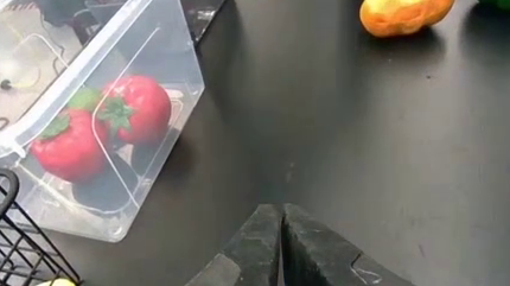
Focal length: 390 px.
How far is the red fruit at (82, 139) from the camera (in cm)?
28.2
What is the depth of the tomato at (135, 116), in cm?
32.6
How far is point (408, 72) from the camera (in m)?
0.384
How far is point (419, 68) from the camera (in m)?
0.384
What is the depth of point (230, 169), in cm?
35.7
